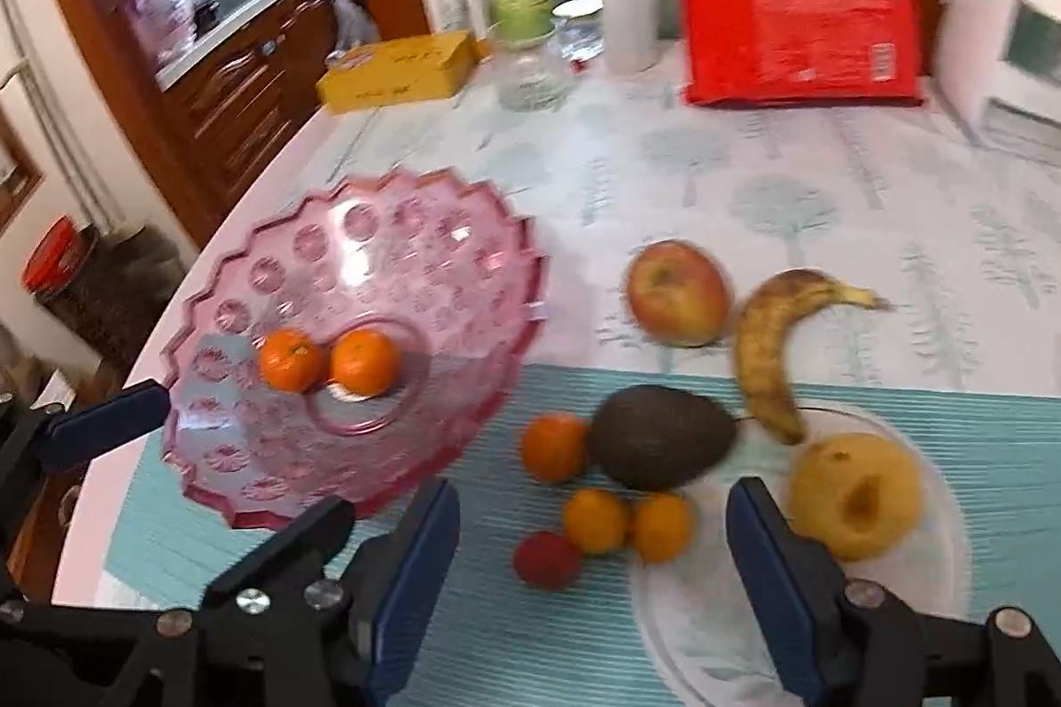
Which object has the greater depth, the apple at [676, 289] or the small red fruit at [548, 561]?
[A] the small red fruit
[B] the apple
B

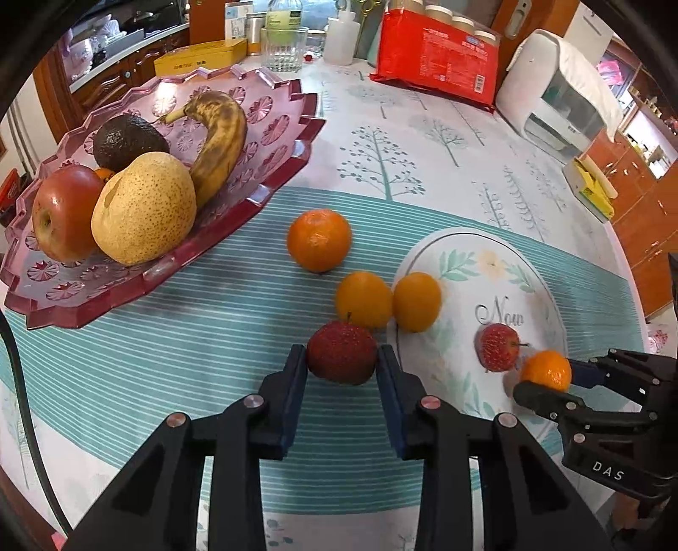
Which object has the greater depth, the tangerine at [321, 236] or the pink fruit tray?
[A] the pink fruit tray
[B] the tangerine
A

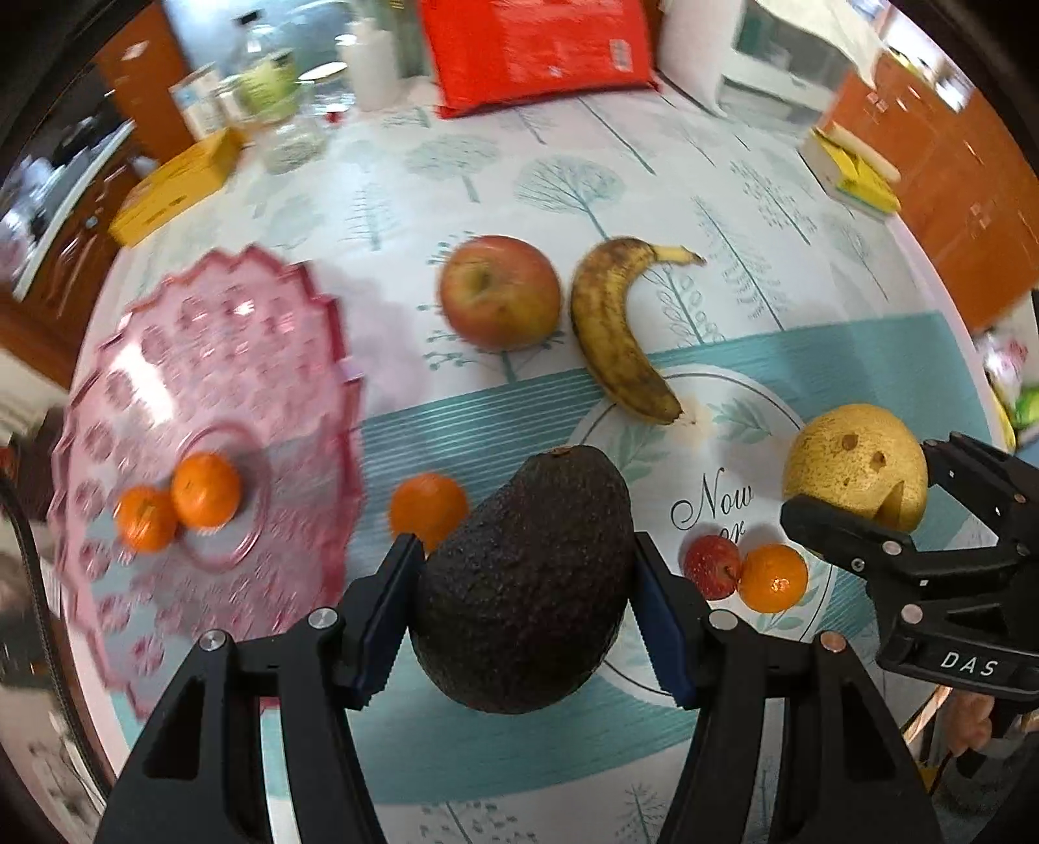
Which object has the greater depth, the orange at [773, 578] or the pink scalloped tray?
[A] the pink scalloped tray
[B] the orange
A

